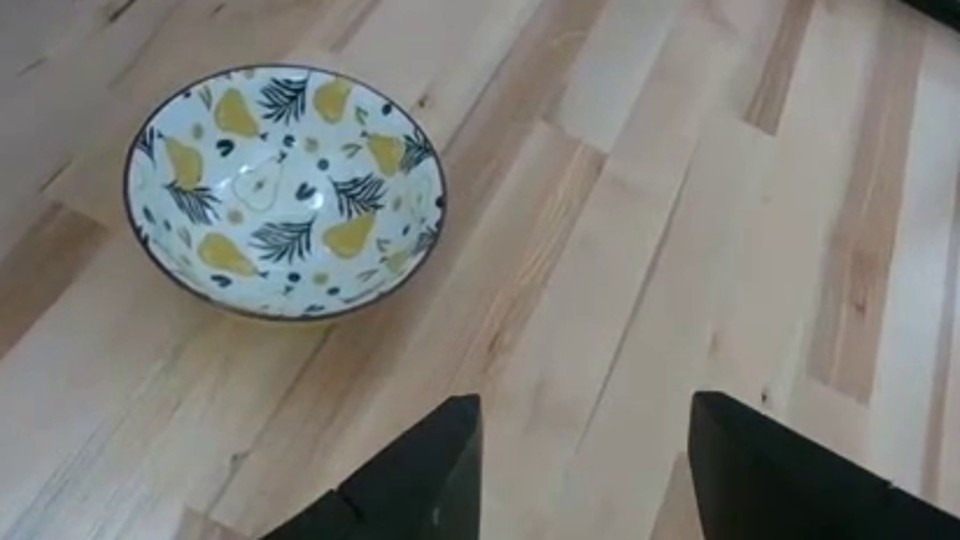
L/R of the patterned bowl at (283, 173) w.r.t. gripper: Left
the patterned bowl at (283, 173) forward offset from the gripper tips along the tool axis: 24.4 cm
